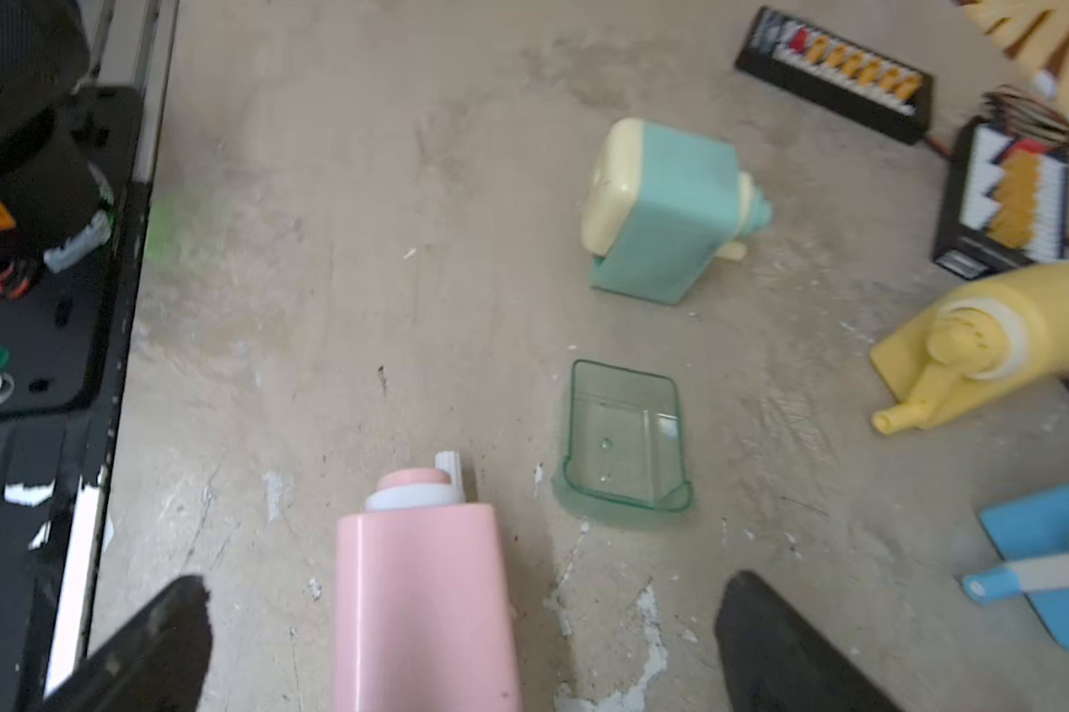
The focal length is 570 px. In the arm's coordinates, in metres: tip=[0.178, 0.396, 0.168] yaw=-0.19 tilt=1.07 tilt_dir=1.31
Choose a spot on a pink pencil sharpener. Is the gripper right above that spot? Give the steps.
Pink pencil sharpener: pixel (421, 627)
Going straight down, the gripper lands at: (427, 647)
Gap right in the picture ≈ -0.001 m
Gap up in the picture ≈ 0.005 m
Picture right, in the arm's axes = (cos(yaw), sin(yaw)) = (cos(-0.19), sin(-0.19)) = (0.982, -0.189)
Picture up, in the arm's axes = (-sin(yaw), cos(yaw)) = (0.189, 0.982)
Move = gap right · picture right + gap up · picture up = -0.001 · (0.982, -0.189) + 0.005 · (0.189, 0.982) = (0.000, 0.005) m
Goal = tip + move = (0.178, 0.396) + (0.000, 0.005) = (0.178, 0.401) m
Distance to move = √(0.000² + 0.005²) = 0.005 m
Lined up (within 0.02 m)? 0.005 < 0.02, so yes
